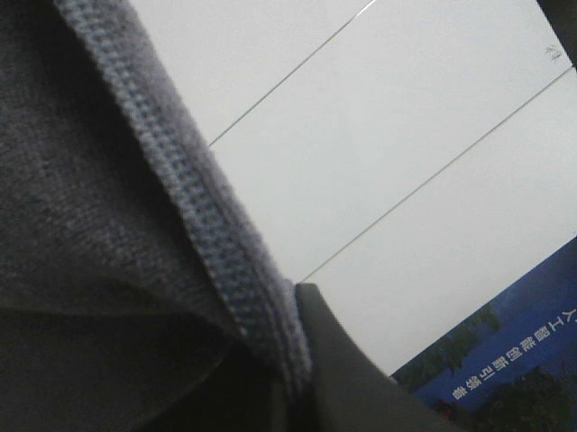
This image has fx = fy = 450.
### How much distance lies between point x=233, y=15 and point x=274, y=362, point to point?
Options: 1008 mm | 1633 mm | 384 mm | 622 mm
622 mm

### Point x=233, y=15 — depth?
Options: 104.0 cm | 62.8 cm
62.8 cm

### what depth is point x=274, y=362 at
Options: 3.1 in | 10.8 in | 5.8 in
3.1 in

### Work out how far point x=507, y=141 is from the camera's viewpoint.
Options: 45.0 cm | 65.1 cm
65.1 cm

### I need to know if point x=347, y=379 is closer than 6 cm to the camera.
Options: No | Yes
No

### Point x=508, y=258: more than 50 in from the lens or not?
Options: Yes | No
No

